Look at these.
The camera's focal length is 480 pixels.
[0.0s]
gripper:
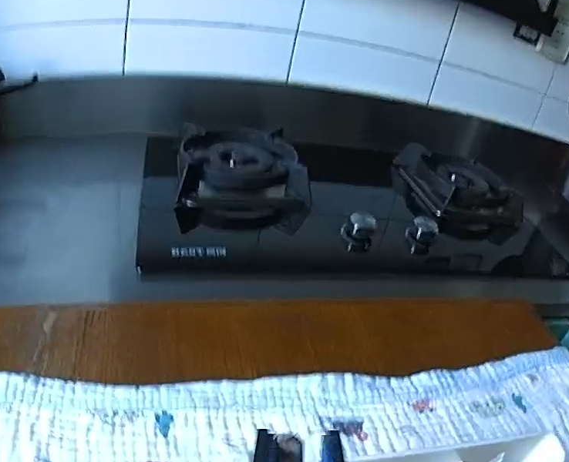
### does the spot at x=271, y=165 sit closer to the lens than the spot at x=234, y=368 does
Nope.

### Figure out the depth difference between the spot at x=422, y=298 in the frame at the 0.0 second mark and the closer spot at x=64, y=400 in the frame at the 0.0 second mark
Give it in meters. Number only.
0.222

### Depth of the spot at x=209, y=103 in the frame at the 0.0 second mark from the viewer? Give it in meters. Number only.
0.918

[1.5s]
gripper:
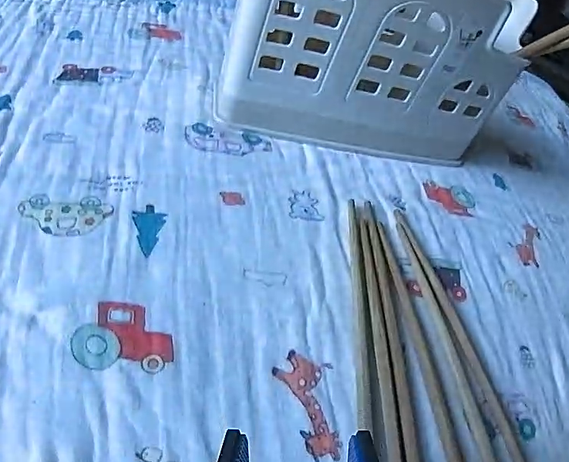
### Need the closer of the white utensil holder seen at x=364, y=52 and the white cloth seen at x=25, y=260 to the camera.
white cloth

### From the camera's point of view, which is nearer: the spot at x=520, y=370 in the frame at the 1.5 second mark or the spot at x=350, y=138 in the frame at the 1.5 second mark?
spot at x=520, y=370 in the frame at the 1.5 second mark

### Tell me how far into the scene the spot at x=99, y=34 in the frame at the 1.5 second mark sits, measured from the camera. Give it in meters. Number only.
0.353

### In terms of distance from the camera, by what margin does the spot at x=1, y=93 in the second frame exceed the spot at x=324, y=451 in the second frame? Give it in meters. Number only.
0.095

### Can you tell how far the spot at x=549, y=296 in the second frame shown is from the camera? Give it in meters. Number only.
0.292

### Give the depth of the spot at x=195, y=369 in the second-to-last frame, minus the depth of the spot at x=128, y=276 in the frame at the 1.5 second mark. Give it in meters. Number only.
0.214

